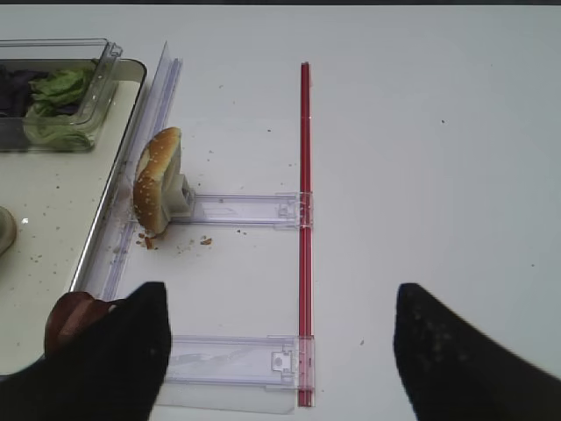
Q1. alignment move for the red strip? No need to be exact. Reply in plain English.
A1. It needs 2 cm to the right and 17 cm down.

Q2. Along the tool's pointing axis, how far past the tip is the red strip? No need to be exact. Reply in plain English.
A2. Something like 14 cm.

